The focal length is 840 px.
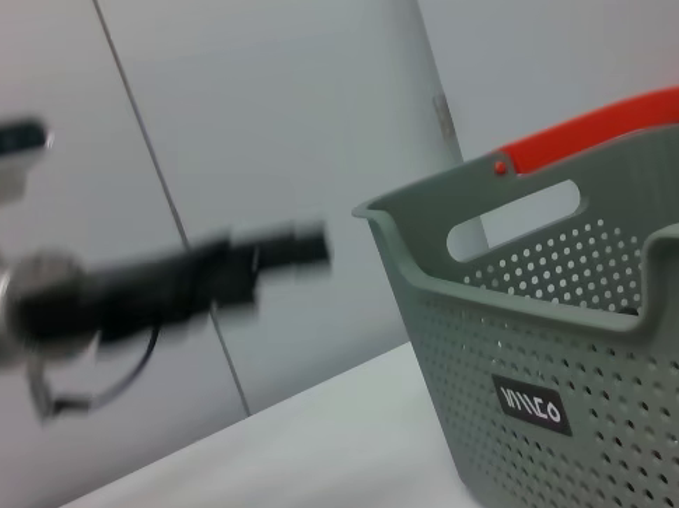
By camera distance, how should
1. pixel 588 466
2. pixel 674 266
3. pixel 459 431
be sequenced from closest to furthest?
pixel 674 266 < pixel 588 466 < pixel 459 431

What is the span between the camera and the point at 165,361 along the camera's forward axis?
0.85m

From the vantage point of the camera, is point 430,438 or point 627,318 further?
point 430,438

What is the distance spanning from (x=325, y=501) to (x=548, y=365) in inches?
11.17

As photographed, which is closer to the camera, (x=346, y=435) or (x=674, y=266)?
(x=674, y=266)

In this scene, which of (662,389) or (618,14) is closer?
(662,389)

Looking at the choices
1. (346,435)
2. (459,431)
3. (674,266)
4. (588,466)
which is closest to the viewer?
(674,266)

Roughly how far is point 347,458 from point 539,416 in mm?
290

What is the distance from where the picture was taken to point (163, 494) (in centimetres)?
70.7

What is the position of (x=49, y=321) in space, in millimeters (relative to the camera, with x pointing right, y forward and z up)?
(-150, 443, -35)

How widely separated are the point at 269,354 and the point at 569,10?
1.457 ft

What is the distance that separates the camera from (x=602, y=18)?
2.147 feet

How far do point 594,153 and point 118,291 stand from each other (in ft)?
1.14

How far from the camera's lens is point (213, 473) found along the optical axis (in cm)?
71.4

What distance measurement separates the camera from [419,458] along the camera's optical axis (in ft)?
2.03

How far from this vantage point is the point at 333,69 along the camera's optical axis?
0.87 m

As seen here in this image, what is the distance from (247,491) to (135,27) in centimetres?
43.4

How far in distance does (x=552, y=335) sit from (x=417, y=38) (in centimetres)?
60.2

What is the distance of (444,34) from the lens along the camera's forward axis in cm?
85.0

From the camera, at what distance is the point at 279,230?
871 millimetres

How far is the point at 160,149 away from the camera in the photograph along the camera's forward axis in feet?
2.68

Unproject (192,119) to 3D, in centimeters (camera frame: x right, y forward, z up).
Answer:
(-14.3, 82.5, 13.1)

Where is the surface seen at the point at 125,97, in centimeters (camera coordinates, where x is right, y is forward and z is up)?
(-20.1, 79.9, 14.8)
